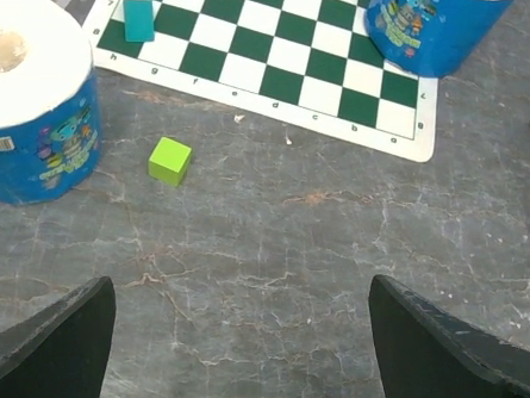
Input: Which side, left or right, should the arm veer to deliberately nudge the small green cube at (170,161)?
Output: left
Input: To remove the teal block at (138,19) from the shot by discarding one half, left or right, which half goes?
Output: left
Input: Sorting the small green cube at (170,161) and the teal block at (138,19) by pixel row counted from the top, smallest first, which ends up first in the list: the teal block at (138,19) or the small green cube at (170,161)?
Output: the teal block
Input: Reading the photo right to left like a line of Arabic text, do you come to the small green cube at (170,161) after or before the photo's centre?
Output: after
